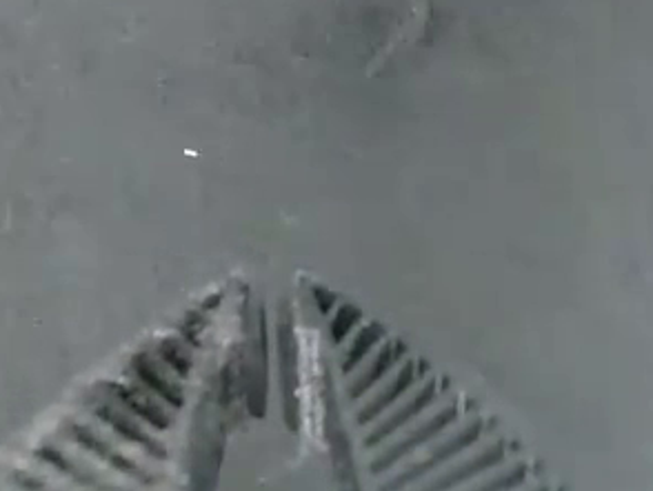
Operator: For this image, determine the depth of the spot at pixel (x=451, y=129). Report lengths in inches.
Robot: 8.0 in
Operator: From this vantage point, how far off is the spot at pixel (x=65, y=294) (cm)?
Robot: 18.7 cm
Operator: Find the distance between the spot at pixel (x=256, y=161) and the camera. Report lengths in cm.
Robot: 19.4 cm
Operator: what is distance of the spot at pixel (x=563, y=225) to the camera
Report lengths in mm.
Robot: 212 mm
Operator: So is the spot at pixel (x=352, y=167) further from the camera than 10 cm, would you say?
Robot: yep
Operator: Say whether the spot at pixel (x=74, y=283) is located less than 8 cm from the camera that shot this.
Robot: nope
